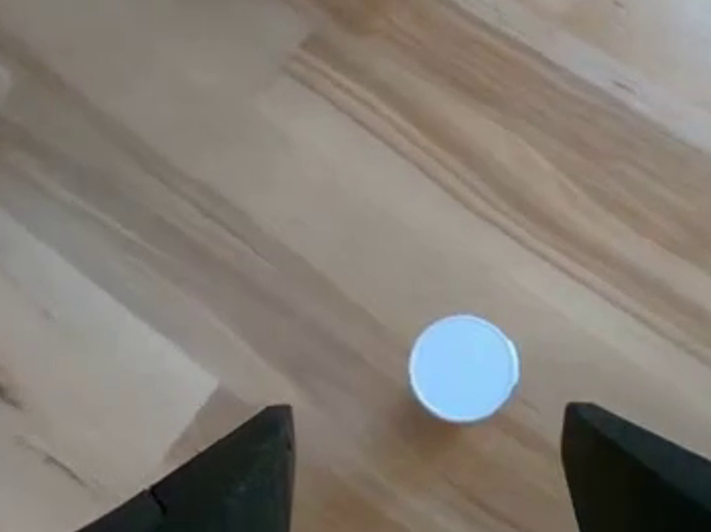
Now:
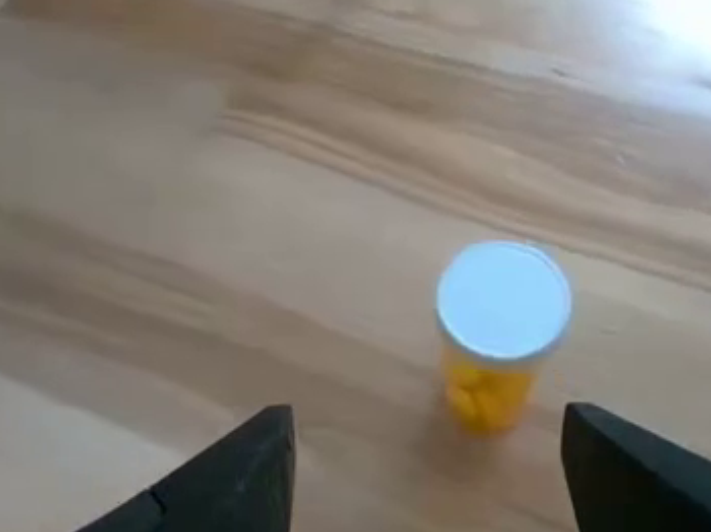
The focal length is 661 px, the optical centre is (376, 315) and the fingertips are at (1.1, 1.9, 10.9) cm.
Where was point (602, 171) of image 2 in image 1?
[625, 203]
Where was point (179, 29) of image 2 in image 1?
out of view
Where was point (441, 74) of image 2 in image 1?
[510, 61]
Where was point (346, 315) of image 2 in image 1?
[364, 289]
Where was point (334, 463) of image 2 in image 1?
[333, 416]
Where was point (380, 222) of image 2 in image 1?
[414, 208]
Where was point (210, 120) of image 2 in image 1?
[281, 60]
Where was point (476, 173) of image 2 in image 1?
[510, 177]
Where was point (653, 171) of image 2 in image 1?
[672, 215]
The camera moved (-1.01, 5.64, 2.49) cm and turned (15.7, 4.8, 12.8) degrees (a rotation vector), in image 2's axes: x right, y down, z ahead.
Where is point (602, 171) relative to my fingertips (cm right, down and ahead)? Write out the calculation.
Same point in image 1: (625, 203)
Lens distortion: small
Corrected for the turn = (625, 203) rotated by (-15.7, -4.8, -12.8) degrees = (550, 340)
Parallax in y = 340 - 171 = 169 px
Pixels from centre = 340 - 315 = 25 px
Depth = (focal length * move down - pixels from centre * move ahead) / parallax = (661 * 5.64 - 25 * 2.49) / 169 = (3728.04 - 62.25) / 169 = 3665.79 / 169 = 21.7 cm
Right of the camera = (x - centre x) * depth / focal length = (602 - 376) * 21.7 / 661 = 7.4 cm
Down from the camera = (y - centre y) * depth / focal length = (171 - 315) * 21.7 / 661 = -4.7 cm
Offset = (right, down, depth) - fingertips = (7.4, -4.7, 21.7) - (1.1, 1.9, 10.9) = (6.3, -6.6, 10.8) cm
Between the fingers? no
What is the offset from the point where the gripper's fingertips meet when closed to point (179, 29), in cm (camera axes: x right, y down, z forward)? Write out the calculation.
Same point in image 1: out of view, so can't triangulate
Depth ≈ 26.0 cm
Right of the camera ≈ -7.8 cm
Down from the camera ≈ -11.4 cm
Offset = (right, down, depth) - fingertips = (-7.8, -11.4, 26.0) - (1.1, 1.9, 10.9) = (-8.9, -13.3, 15.1) cm
Between the fingers? no
